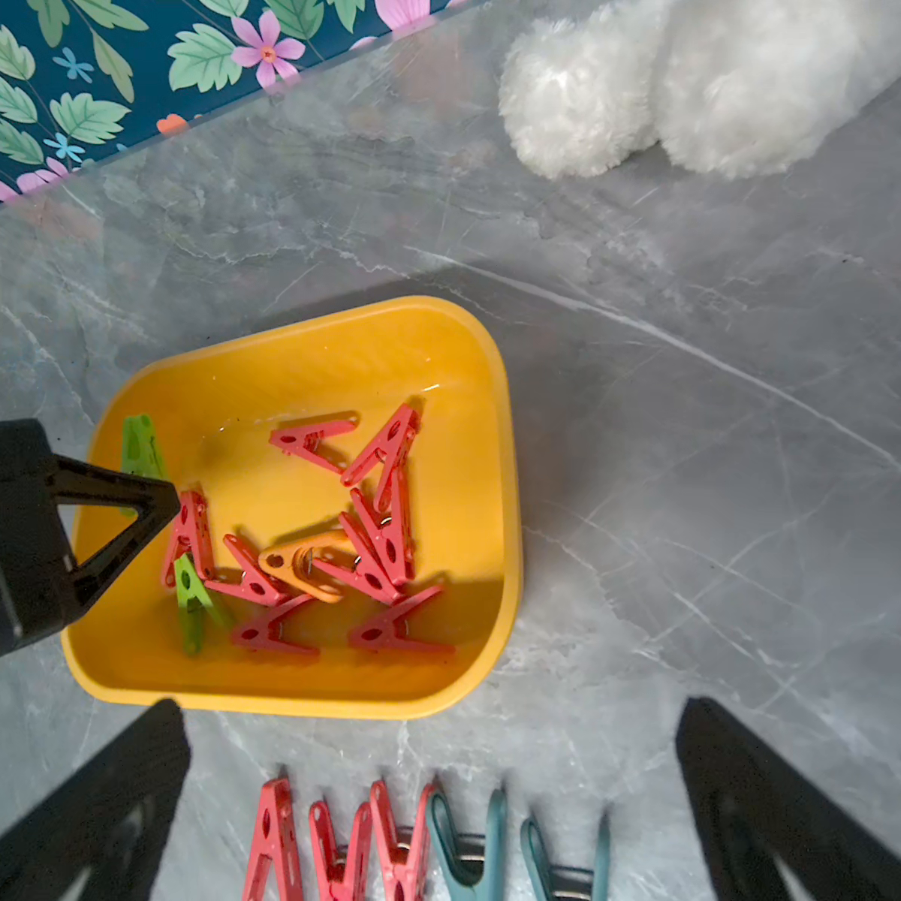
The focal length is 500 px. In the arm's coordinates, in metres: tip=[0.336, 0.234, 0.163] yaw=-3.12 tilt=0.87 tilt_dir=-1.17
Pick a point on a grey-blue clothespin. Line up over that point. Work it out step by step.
Grey-blue clothespin: pixel (535, 855)
Where the gripper would land: (555, 668)
Error right in the picture ~ -0.012 m
Error up in the picture ~ -0.067 m
Picture right, in the arm's axes = (cos(yaw), sin(yaw)) = (cos(-3.12), sin(-3.12)) = (-1.000, -0.022)
Picture up, in the arm's axes = (-sin(yaw), cos(yaw)) = (0.022, -1.000)
Move = error right * picture right + error up * picture up = -0.012 * (-1.000, -0.022) + (-0.067) * (0.022, -1.000) = (0.011, 0.067) m
Goal = tip + move = (0.336, 0.234) + (0.011, 0.067) = (0.347, 0.301) m
Length of the move = sqrt(0.011**2 + 0.067**2) = 0.068 m
Lined up already (within 0.02 m)? 0.068 >= 0.02, so no
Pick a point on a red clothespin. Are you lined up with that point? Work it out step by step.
Red clothespin: pixel (275, 842)
Where the gripper would land: (555, 668)
Error right in the picture ~ -0.138 m
Error up in the picture ~ -0.078 m
Picture right, in the arm's axes = (cos(yaw), sin(yaw)) = (cos(-3.12), sin(-3.12)) = (-1.000, -0.022)
Picture up, in the arm's axes = (-sin(yaw), cos(yaw)) = (0.022, -1.000)
Move = error right * picture right + error up * picture up = -0.138 * (-1.000, -0.022) + (-0.078) * (0.022, -1.000) = (0.136, 0.081) m
Goal = tip + move = (0.336, 0.234) + (0.136, 0.081) = (0.472, 0.315) m
Length of the move = sqrt(0.136**2 + 0.081**2) = 0.158 m
Lined up (within 0.02 m)? 0.158 >= 0.02, so no
